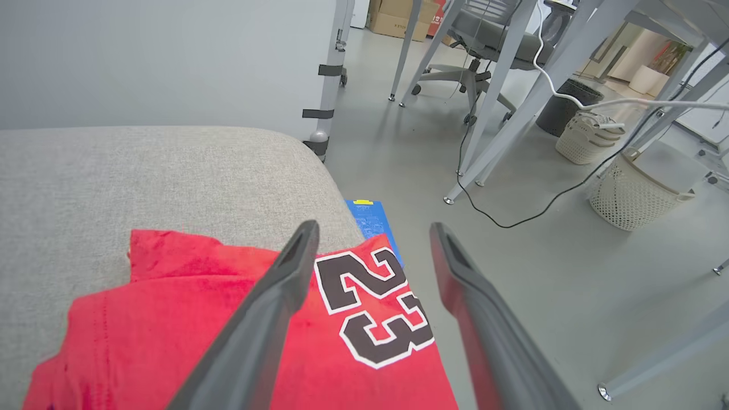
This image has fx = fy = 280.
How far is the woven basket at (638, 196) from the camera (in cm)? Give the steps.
Physical size: about 24.2 cm
Opposite edges: (615, 226), (652, 178)
Size in pixels = sqrt((652 - 615)^2 + (226 - 178)^2) = 61 px
Distance from the camera = focal length * physical size / size in pixels = 280 * 24.2 / 61 = 111.1 cm
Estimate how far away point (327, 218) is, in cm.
31.7
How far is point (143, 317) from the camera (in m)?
0.161
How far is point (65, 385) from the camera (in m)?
0.124
